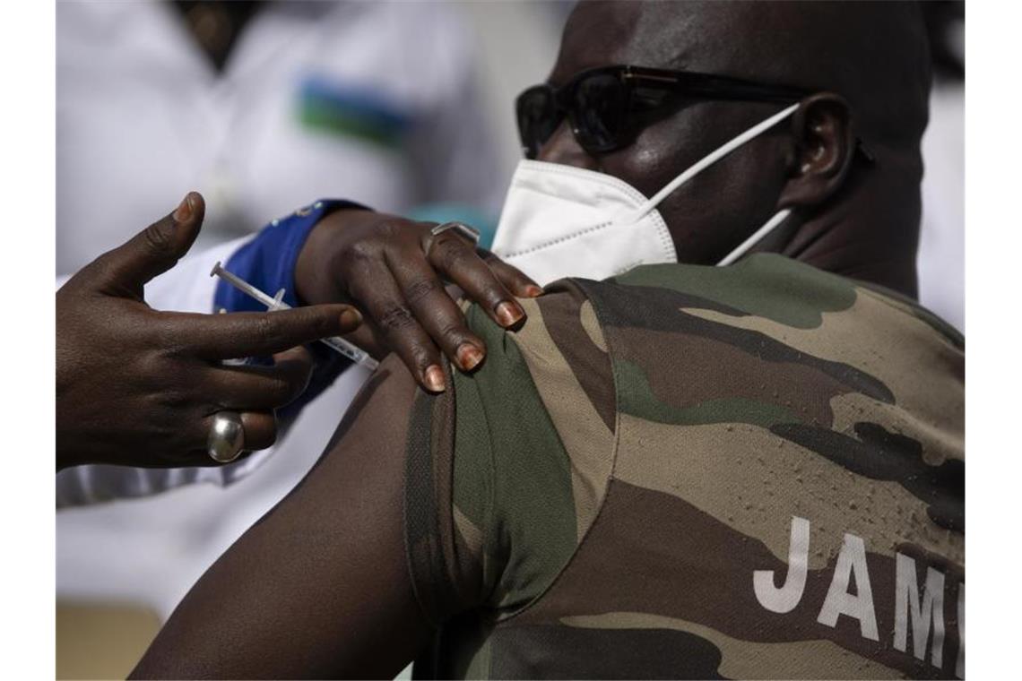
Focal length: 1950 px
How broad is the blue sleeve located at <279, 275>, in millimetres? No need to be exact. Spell it out. -> one hundred one millimetres
how long is the thing, the black sunglasses located at <626, 102>
[millimetres] No need to be exact. Spell it out. -> one hundred forty-nine millimetres
Longest side of the white face mask located at <597, 219> — how long, in millimetres? No need to be exact. Spell it out. -> one hundred fifty millimetres
